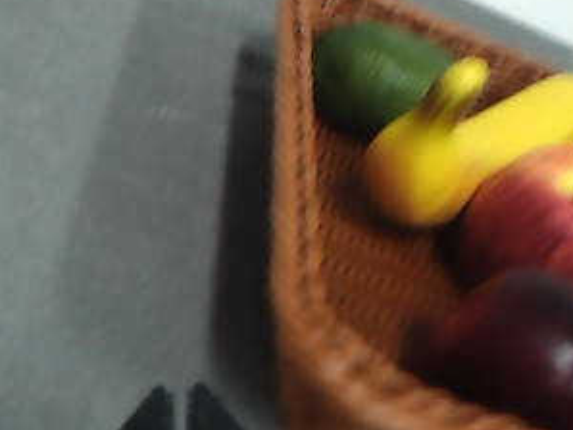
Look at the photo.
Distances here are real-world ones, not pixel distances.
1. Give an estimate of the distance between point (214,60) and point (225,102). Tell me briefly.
Approximately 3.9 centimetres.
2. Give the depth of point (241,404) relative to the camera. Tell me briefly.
Maybe 29.8 centimetres.
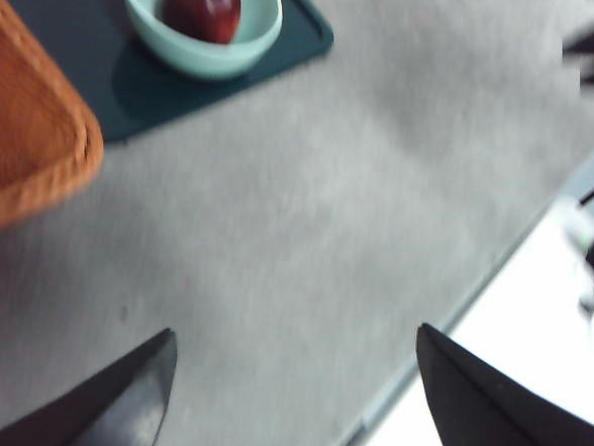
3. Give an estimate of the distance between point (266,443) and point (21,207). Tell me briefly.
Approximately 19.8 centimetres.
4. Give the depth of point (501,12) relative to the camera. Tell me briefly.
Maybe 61.0 centimetres.
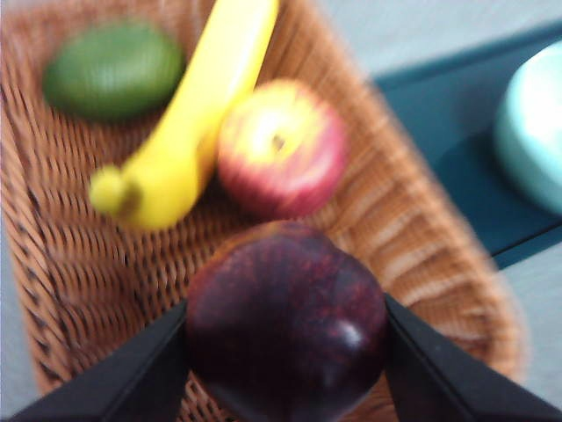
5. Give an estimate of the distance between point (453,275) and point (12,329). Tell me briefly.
Approximately 24.0 centimetres.
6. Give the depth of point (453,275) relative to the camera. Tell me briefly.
Maybe 19.6 centimetres.
